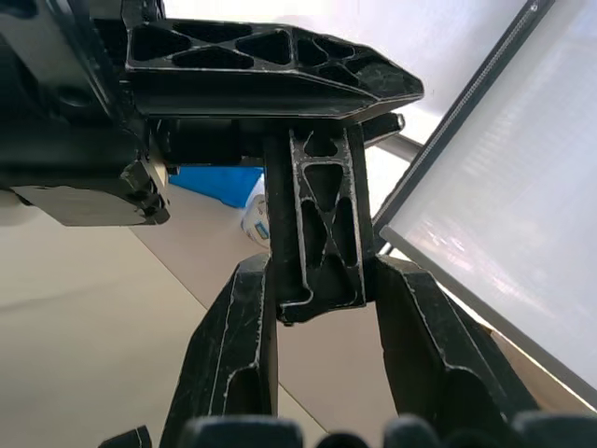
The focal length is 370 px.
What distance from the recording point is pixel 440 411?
0.205 feet

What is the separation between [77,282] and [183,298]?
3.62 inches

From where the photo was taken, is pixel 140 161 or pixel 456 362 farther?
pixel 140 161

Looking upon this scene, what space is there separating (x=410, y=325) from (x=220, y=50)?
7.1 cm

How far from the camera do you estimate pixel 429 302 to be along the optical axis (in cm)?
7.1

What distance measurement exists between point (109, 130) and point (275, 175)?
0.133 feet

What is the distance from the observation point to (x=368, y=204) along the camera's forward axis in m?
0.10

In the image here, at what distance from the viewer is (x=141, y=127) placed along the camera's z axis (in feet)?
0.27

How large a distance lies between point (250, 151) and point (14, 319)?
0.776 ft

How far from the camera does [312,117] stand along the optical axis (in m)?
0.09

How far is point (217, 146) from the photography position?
114mm

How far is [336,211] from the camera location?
9.5cm

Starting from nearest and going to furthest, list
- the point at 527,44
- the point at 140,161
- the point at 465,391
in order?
the point at 465,391
the point at 140,161
the point at 527,44

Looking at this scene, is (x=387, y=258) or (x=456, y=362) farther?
(x=387, y=258)

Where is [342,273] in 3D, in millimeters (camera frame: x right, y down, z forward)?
(11, 13, 96)

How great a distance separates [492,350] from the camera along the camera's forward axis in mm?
62

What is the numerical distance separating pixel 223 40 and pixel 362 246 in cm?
6.1

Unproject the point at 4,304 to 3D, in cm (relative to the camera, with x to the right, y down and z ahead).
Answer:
(-20.4, 5.6, 25.0)

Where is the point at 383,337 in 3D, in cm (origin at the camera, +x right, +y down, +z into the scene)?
(2.1, 2.8, 9.1)

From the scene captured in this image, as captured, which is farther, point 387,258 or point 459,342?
point 387,258

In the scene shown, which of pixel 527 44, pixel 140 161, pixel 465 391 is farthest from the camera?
pixel 527 44

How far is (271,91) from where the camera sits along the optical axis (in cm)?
8.3

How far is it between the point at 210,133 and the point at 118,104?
40 mm
